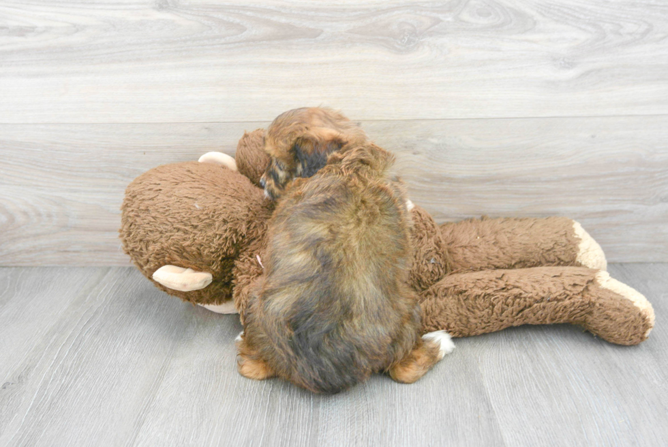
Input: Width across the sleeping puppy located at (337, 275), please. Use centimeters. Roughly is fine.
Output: 12 centimeters
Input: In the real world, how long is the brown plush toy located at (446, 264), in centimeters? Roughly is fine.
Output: 50 centimeters
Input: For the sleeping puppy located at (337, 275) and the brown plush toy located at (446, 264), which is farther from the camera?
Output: the brown plush toy
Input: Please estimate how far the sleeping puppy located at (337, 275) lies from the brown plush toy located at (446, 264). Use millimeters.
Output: 164 millimeters
